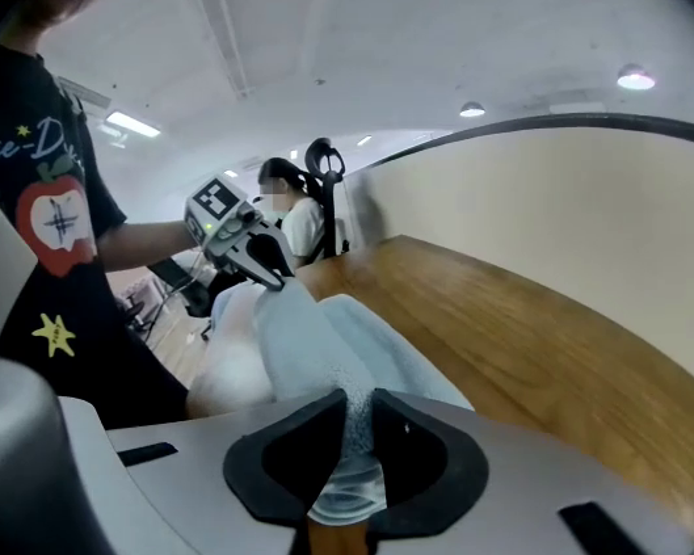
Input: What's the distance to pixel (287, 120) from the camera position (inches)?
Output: It's about 133.9 inches away.
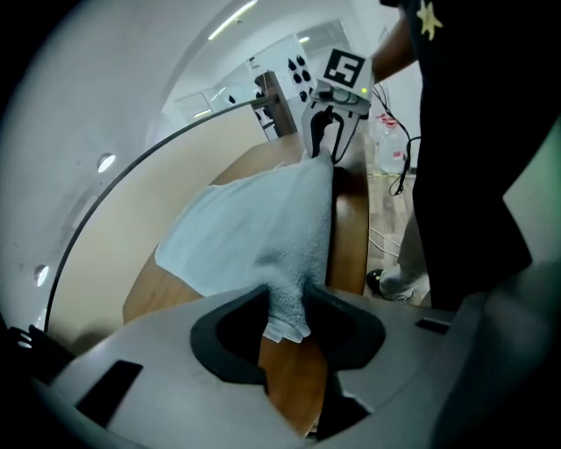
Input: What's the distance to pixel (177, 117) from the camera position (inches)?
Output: It's about 74.1 inches away.
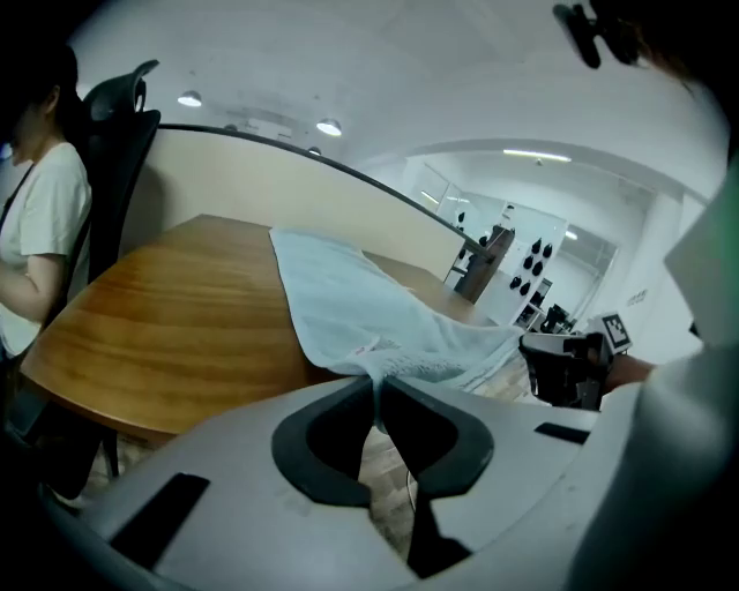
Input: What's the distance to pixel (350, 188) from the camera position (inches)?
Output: It's about 22.2 inches away.
